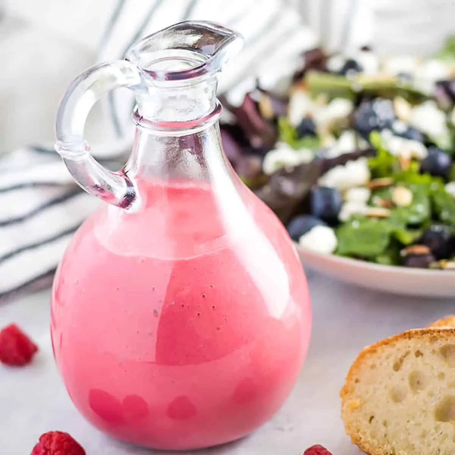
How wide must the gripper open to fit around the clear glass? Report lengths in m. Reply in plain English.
Measured across, the clear glass comes to 0.081 m.

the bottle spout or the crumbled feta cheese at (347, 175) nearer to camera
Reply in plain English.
Of the crumbled feta cheese at (347, 175) and the bottle spout, the one nearer the lens is the bottle spout.

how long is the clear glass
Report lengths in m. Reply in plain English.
The true length of the clear glass, not its pixel size, is 0.141 m.

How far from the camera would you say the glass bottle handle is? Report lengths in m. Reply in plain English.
The estimated depth of the glass bottle handle from the camera is 0.371 m.

